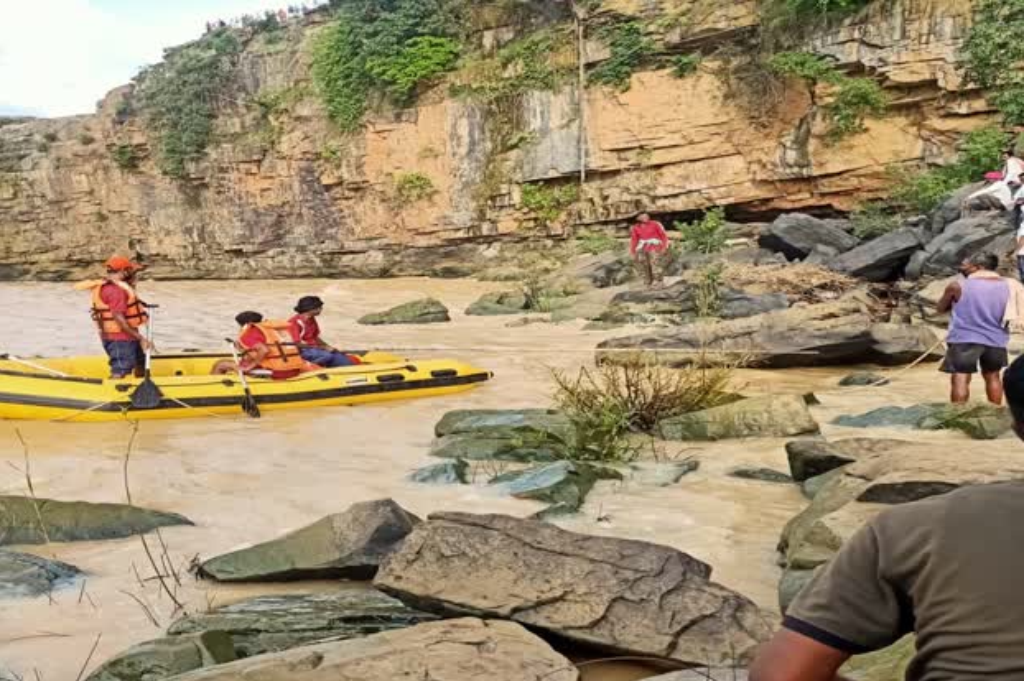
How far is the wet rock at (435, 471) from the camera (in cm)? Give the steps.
Endpoints: (409, 475), (468, 475)
Real size ≈ 37.3 cm
Size in the image = 468 - 409 = 59 px
Focal length ≈ 1090 px
Distance = focal length · real size / size in the image = 1090 · 37.3 / 59 = 689.1 cm
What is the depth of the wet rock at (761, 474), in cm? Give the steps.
Endpoints: (729, 472), (793, 479)
Real size ≈ 37.2 cm
Size in the image = √((793 - 729)² + (479 - 472)²) = 64 px
Distance = focal length · real size / size in the image = 1090 · 37.2 / 64 = 633.6 cm
